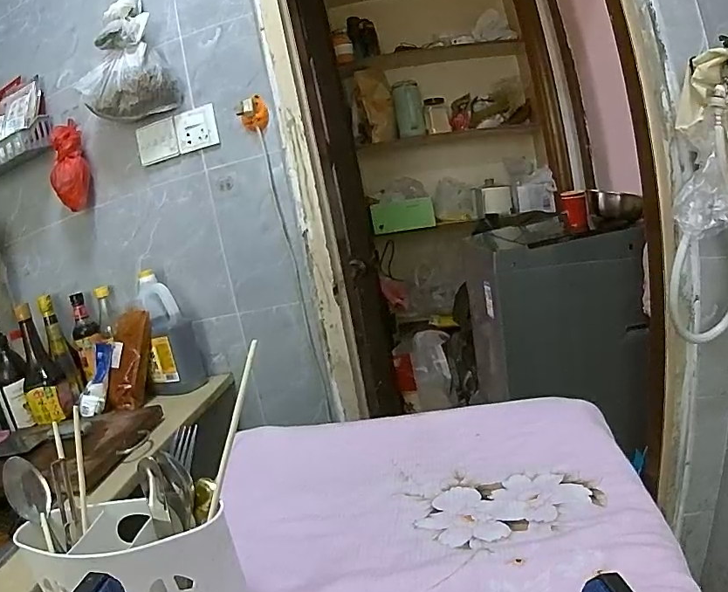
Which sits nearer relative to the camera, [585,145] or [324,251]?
[324,251]

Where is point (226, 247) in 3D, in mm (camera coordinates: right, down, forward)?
(-269, -103, 1045)

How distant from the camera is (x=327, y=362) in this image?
1075 millimetres

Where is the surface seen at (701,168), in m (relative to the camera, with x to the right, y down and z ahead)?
(0.587, -0.260, 0.801)

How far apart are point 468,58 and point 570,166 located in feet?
2.145

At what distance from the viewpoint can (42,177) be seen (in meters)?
1.052

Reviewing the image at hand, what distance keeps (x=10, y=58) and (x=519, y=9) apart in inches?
73.45

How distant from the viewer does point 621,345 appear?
136.4 cm

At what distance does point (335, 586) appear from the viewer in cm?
40.5

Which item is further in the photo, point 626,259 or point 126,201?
point 626,259

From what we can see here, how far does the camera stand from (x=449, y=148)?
228.7 centimetres

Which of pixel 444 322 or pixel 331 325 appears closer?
pixel 331 325

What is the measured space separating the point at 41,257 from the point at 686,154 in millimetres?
1382

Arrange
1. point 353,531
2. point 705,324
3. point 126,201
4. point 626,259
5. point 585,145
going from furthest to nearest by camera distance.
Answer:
1. point 585,145
2. point 626,259
3. point 126,201
4. point 705,324
5. point 353,531

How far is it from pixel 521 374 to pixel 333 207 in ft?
2.224

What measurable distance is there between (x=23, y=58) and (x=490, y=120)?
5.820ft

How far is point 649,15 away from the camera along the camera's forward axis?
86.1 centimetres

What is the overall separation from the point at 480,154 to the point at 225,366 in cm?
162.8

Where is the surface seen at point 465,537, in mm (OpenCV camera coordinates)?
(95, 215, 446)

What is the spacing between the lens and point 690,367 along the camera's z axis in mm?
963

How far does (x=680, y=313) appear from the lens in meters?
0.950

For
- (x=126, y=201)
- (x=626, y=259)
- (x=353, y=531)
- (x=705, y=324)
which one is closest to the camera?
(x=353, y=531)

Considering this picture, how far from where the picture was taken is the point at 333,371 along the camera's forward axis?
1.077 metres
